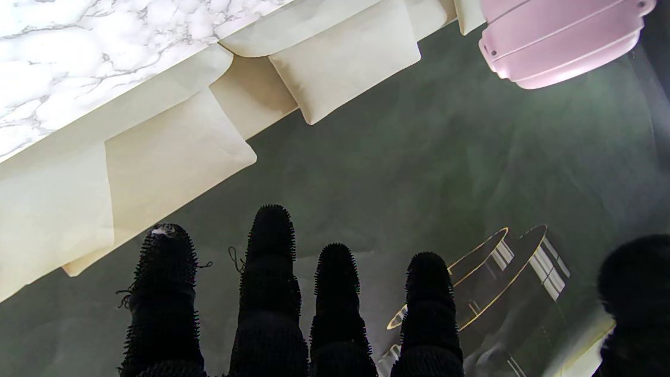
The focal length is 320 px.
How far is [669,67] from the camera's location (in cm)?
90.9

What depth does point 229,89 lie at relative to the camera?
0.568 meters

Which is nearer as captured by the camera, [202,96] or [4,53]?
[4,53]

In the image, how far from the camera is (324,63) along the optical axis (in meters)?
0.635

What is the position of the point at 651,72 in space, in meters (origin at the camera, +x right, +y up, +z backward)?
(0.922, 0.339, -0.924)

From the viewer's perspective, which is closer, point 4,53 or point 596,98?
point 4,53

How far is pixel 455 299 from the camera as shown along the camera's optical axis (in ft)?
2.379

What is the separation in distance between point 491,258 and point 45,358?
0.838 metres

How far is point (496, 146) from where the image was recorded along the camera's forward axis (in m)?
0.804

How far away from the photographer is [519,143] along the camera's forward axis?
2.688 feet

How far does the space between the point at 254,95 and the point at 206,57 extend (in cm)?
9.8

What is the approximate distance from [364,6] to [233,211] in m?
0.474

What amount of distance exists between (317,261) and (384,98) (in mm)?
371

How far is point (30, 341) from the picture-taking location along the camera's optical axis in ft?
1.459

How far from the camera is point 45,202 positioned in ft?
1.480

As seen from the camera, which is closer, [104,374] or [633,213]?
[104,374]

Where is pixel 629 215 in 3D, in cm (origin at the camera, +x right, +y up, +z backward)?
(81.1, -7.4, -88.3)
